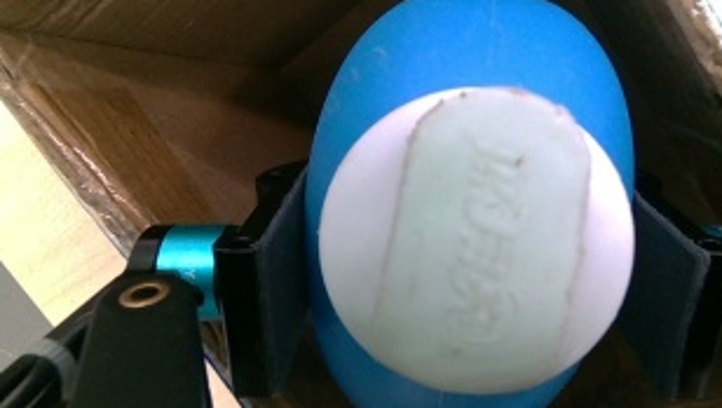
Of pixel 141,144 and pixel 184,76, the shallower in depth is pixel 141,144.
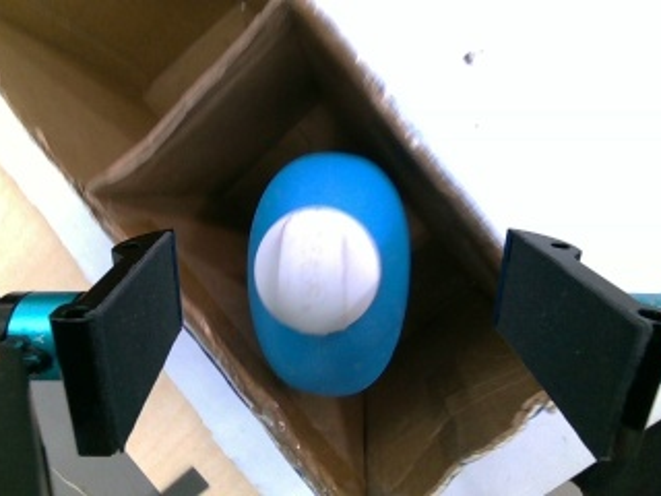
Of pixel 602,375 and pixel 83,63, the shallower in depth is pixel 602,375.
